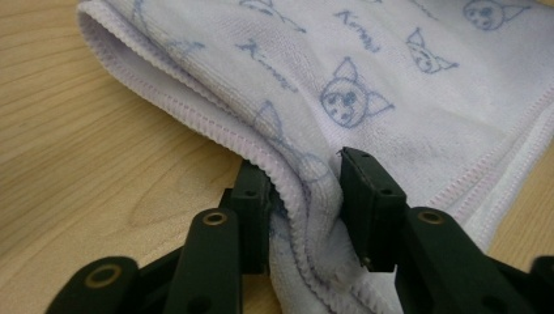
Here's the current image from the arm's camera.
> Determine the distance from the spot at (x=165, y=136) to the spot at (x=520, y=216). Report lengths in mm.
167 mm.
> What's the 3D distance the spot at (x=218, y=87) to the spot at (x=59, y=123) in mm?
77 mm.
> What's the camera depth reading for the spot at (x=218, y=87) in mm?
83 mm.
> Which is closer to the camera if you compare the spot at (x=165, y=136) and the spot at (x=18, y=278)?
The spot at (x=18, y=278).
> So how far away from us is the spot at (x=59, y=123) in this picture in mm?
113 mm.
